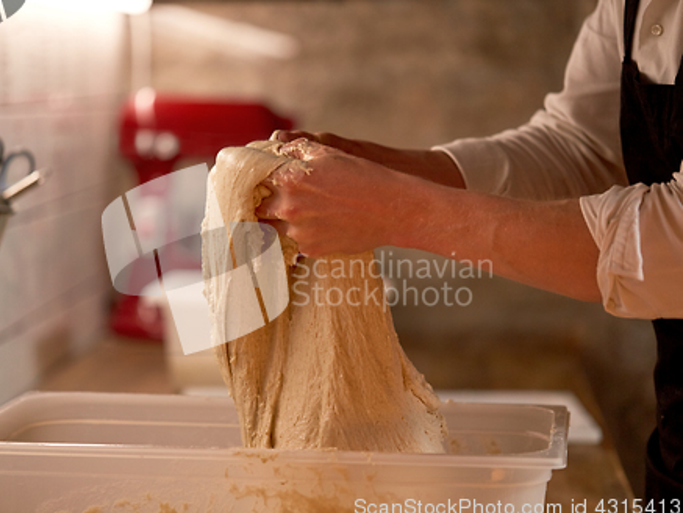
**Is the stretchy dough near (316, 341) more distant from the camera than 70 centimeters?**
yes

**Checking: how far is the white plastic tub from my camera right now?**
The distance between the camera and the white plastic tub comes out to 93.4 centimeters.

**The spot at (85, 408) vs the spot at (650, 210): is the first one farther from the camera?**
yes

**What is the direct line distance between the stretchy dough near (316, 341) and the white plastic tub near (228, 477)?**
The Euclidean distance from the stretchy dough near (316, 341) to the white plastic tub near (228, 477) measures 15.0 centimeters.

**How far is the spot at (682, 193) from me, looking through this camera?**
The spot at (682, 193) appears at a camera distance of 88.5 centimeters.

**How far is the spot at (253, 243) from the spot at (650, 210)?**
The 3D distance between the spot at (253, 243) and the spot at (650, 210) comes to 32.1 centimeters.

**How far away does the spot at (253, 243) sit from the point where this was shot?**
The spot at (253, 243) has a depth from the camera of 99.0 centimeters.

